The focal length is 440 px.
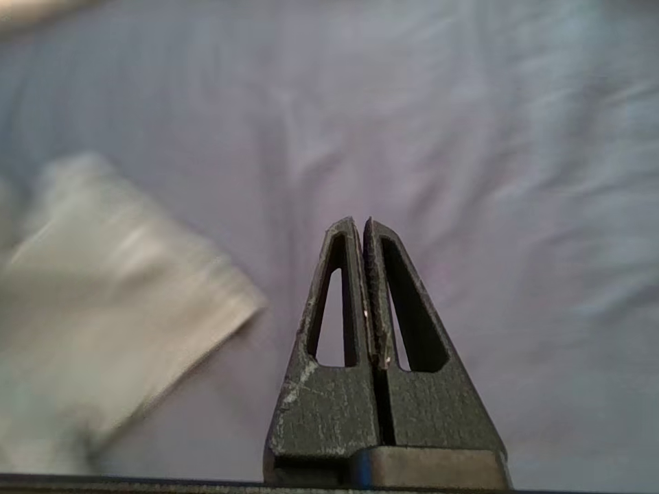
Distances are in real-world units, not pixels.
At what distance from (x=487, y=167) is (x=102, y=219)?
437 millimetres

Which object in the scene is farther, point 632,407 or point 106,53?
point 106,53

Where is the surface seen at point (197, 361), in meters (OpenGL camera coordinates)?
(-0.127, -0.109, -0.420)

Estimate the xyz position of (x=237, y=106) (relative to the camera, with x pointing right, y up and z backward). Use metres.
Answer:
(-0.118, 0.181, -0.561)

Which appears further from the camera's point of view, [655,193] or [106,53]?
[106,53]

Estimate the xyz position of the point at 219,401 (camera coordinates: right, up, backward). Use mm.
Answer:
(-101, -143, -404)

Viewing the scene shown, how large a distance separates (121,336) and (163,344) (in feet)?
0.15

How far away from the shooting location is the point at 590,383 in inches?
15.43

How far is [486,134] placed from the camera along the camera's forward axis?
509 millimetres

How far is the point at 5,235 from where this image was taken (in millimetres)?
496

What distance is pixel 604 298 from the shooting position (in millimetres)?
424

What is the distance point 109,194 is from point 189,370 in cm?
23.9

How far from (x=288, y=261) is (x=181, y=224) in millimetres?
133

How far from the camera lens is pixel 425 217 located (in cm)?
46.5

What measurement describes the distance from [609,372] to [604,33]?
1.450 ft

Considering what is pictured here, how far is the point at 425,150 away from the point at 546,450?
0.32 metres

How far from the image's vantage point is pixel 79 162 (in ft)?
1.76

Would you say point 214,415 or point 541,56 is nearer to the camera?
point 214,415

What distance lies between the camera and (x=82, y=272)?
470mm

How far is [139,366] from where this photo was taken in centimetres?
42.3

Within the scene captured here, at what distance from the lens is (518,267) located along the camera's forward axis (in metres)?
0.44
